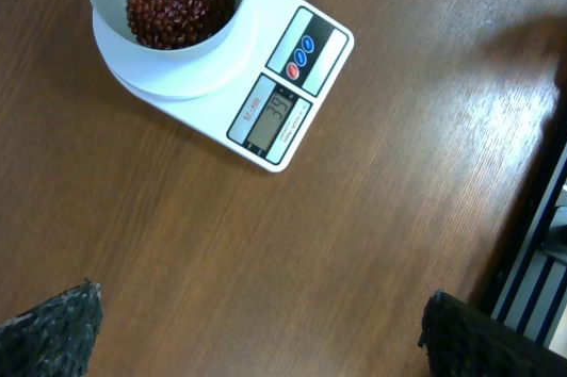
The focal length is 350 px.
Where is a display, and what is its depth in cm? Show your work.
Pixel: (275, 112)
Edge pixels: (256, 145), (284, 97)
Apparent size = sqrt((284 - 256)^2 + (145 - 97)^2) = 56 px
True size ≈ 5.1 cm
Distance = focal length * true size / apparent size = 350 * 5.1 / 56 = 31.9 cm
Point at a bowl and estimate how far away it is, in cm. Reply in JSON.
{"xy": [112, 9], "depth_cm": 27.2}
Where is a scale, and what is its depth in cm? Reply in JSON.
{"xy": [244, 93], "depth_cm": 31.4}
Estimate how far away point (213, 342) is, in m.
0.324
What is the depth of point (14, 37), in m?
0.336
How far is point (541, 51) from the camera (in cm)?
34.6
